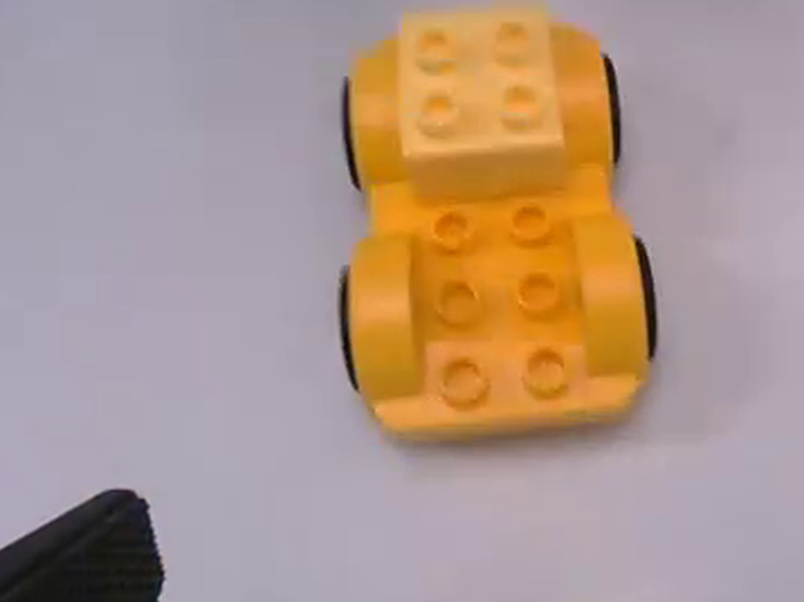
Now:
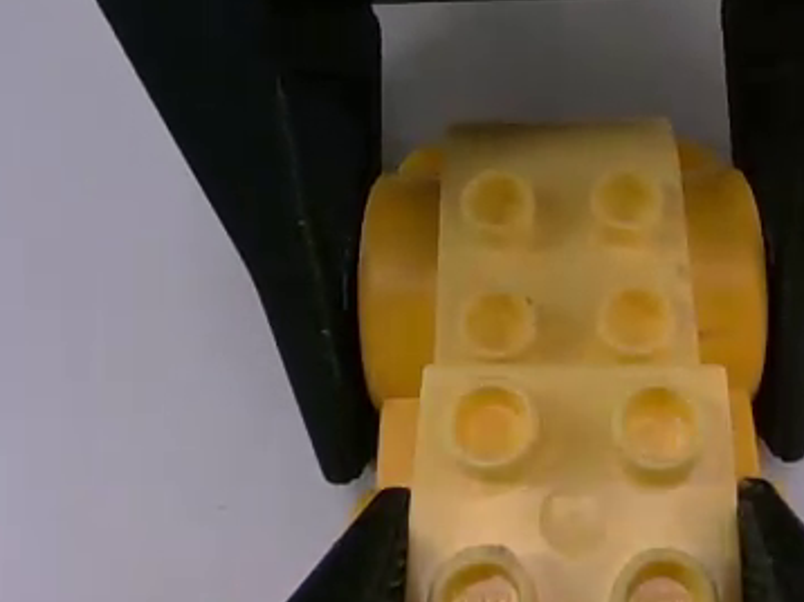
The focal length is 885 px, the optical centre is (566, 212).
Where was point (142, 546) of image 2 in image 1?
[181, 312]
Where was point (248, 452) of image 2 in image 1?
[249, 252]
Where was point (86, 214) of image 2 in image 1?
[122, 109]
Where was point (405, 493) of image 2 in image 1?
on the gripper
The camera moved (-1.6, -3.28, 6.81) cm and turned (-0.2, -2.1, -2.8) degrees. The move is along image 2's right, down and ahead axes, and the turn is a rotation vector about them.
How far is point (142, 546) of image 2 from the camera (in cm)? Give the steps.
In image 1: (181, 312)
Lens distortion: small
Corrected for the turn = (181, 312) rotated by (0.2, 2.1, 2.8) degrees = (215, 290)
Parallax in y = 290 − 546 = -256 px
Pixels from centre = 290 − 212 = 78 px
Depth = (focal length × move down − pixels from centre × move ahead) ÷ parallax = (885 × (-3.28) − 78 × 6.81) ÷ (-256) = (-2902.8 − 531.18) ÷ (-256) = -3433.98 ÷ (-256) = 13.4 cm
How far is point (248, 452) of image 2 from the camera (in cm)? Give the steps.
In image 1: (249, 252)
Lens distortion: small
Corrected for the turn = (249, 252) rotated by (0.2, 2.1, 2.8) degrees = (284, 234)
Parallax in y = 234 − 452 = -218 px
Pixels from centre = 234 − 212 = 22 px
Depth = (focal length × move down − pixels from centre × move ahead) ÷ parallax = (885 × (-3.28) − 22 × 6.81) ÷ (-218) = (-2902.8 − 149.82) ÷ (-218) = -3052.62 ÷ (-218) = 14.0 cm
